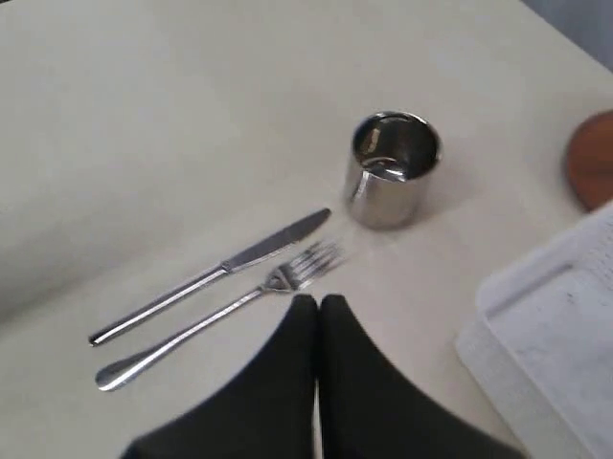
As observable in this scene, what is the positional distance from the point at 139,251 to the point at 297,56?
0.26 meters

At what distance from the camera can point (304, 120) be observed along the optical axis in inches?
18.04

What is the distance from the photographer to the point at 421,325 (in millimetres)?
359

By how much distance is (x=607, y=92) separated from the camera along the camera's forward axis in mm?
476

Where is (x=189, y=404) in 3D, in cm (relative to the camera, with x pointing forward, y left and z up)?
(33.3, 8.1, -13.5)

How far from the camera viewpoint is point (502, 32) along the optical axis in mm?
519

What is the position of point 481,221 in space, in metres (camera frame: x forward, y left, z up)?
(0.403, -0.149, -0.009)

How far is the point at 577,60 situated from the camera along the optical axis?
498 millimetres

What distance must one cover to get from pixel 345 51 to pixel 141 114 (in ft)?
0.72

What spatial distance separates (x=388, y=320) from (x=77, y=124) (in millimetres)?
342

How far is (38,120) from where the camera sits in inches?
18.18

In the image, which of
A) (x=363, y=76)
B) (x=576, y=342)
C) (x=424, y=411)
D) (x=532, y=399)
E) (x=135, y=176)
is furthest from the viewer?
(x=363, y=76)

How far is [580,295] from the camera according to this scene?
1.217 feet

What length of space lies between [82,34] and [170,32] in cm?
9.5

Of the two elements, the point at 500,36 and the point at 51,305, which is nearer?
the point at 51,305

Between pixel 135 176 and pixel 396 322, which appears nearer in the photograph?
pixel 396 322

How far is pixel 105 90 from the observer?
0.48 meters

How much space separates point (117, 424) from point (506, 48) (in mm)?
502

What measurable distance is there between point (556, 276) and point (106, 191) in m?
0.38

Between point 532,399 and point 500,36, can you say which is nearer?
point 532,399

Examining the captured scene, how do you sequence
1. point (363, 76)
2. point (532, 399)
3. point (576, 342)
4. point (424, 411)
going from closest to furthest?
point (424, 411) < point (532, 399) < point (576, 342) < point (363, 76)

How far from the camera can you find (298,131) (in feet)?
1.48

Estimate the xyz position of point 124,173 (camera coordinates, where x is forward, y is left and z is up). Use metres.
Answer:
(0.429, 0.163, 0.034)
